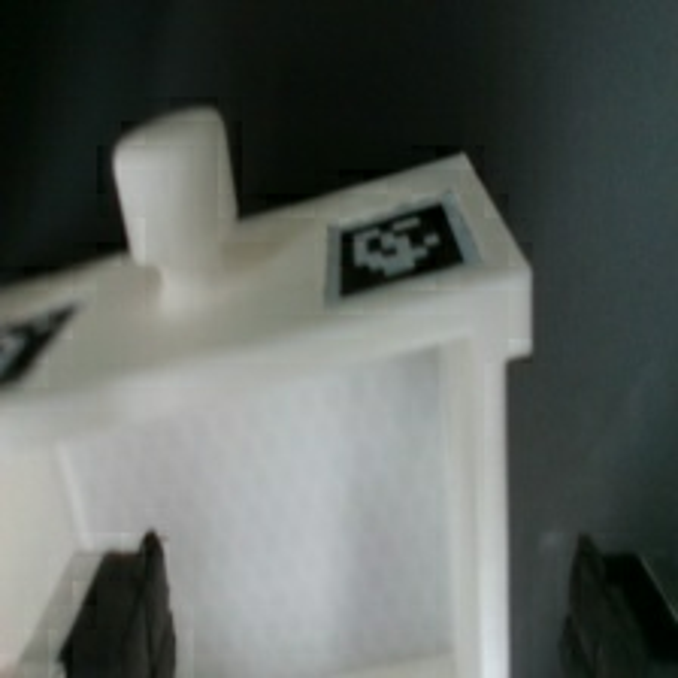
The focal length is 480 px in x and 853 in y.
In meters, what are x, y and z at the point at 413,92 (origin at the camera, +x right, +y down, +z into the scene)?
(0.015, -0.030, 0.105)

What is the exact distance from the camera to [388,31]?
102 mm

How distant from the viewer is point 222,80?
10.5 cm

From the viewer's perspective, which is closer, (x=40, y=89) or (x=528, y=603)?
(x=40, y=89)

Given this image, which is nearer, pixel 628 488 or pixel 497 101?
pixel 497 101

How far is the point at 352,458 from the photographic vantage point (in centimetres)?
12.0

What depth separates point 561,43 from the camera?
0.10 metres

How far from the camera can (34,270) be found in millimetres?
114

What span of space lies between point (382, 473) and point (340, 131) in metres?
0.05

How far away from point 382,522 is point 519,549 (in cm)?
3.9

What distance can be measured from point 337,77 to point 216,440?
5.7 centimetres

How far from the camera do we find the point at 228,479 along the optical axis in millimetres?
122

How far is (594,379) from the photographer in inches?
4.69

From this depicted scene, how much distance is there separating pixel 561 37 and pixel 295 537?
91 millimetres

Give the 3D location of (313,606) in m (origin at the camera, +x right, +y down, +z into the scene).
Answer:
(-0.008, 0.042, 0.130)

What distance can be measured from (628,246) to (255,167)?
0.09 meters

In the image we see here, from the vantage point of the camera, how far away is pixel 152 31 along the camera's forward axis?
0.10 metres

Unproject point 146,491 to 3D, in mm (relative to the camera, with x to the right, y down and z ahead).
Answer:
(-50, 23, 123)

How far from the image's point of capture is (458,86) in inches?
4.10

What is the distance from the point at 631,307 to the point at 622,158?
2.1 centimetres
